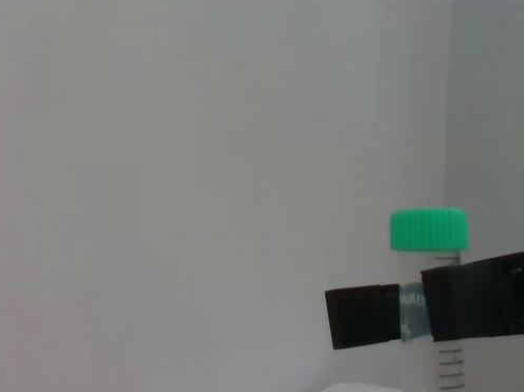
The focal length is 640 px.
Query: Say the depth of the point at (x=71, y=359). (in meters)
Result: 0.518 m.
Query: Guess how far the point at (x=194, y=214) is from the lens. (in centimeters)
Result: 62.8 cm.
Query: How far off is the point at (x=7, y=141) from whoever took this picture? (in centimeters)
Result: 47.3 cm.
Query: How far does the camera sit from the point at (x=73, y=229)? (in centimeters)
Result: 51.8 cm.
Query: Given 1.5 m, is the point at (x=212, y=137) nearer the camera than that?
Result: Yes.
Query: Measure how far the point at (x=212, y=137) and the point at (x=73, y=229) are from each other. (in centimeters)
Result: 18.4 cm.
